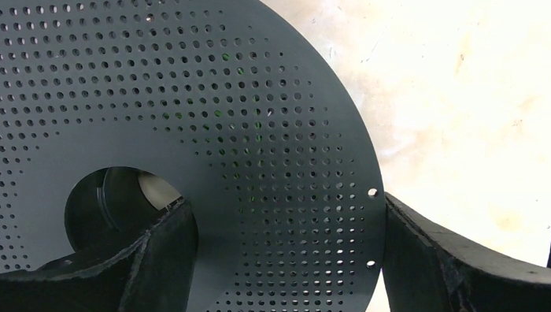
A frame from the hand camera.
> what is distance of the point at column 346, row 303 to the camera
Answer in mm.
138mm
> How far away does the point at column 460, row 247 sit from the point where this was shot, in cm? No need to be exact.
9cm
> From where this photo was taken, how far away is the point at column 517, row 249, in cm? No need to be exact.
20cm
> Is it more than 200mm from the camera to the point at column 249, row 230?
No
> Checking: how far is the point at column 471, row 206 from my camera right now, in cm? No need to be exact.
19cm
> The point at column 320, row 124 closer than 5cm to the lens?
No
